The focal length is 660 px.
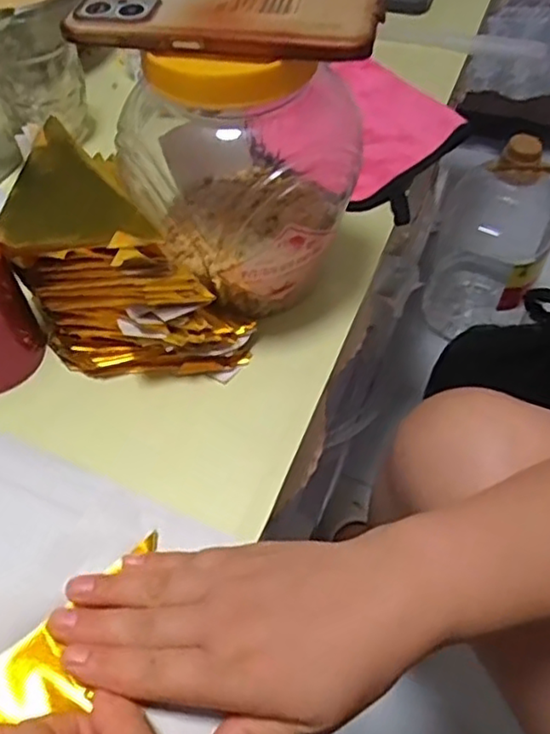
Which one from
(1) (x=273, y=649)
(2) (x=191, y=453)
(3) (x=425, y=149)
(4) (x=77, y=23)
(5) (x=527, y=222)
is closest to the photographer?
(1) (x=273, y=649)

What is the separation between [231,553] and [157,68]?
24.9 centimetres

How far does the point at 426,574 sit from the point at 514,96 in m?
1.11

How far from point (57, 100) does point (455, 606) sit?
0.49m

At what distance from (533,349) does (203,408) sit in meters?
0.47

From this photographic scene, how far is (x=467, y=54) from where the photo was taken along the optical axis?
2.172 ft

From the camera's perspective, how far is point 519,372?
2.448ft

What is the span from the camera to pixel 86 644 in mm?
319

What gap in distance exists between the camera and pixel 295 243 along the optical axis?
15.31 inches

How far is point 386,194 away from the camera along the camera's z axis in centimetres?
52.4

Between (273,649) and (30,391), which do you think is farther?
(30,391)

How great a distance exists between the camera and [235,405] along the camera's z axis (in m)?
0.43

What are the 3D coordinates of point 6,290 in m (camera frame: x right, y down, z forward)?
(-0.167, -0.047, 0.402)

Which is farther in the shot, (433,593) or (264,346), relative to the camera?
(264,346)

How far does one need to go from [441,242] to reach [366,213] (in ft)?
2.04

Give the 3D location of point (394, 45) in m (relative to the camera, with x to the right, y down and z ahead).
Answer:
(0.128, -0.343, 0.682)

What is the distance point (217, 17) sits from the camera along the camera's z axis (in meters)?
0.33

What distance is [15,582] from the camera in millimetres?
352

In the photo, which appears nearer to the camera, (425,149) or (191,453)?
(191,453)

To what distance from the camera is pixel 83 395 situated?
1.443 feet

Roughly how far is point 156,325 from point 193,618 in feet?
0.55

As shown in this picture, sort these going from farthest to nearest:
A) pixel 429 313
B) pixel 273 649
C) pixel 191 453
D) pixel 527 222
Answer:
pixel 429 313 → pixel 527 222 → pixel 191 453 → pixel 273 649

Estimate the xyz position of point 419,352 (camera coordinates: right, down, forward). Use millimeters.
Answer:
(237, -24, 1093)
